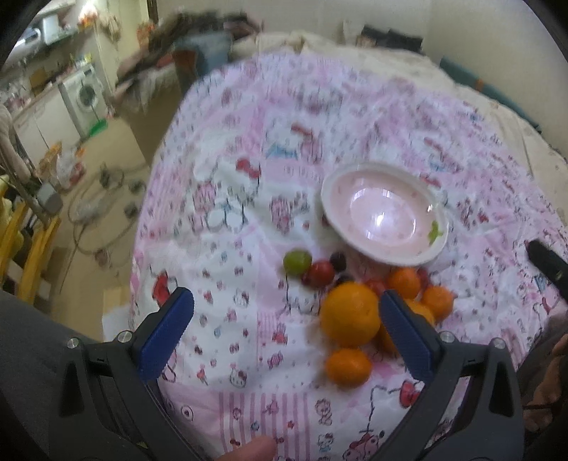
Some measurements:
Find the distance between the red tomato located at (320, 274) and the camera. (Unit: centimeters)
21.8
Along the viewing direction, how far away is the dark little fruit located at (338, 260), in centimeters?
23.4
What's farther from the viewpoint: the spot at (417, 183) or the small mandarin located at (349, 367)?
spot at (417, 183)
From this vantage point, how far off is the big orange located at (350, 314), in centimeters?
17.1
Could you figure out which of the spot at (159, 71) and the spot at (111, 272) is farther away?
spot at (111, 272)
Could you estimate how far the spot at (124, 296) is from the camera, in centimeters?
56.4
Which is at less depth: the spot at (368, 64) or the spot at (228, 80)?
spot at (228, 80)
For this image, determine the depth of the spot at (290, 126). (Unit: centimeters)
40.0
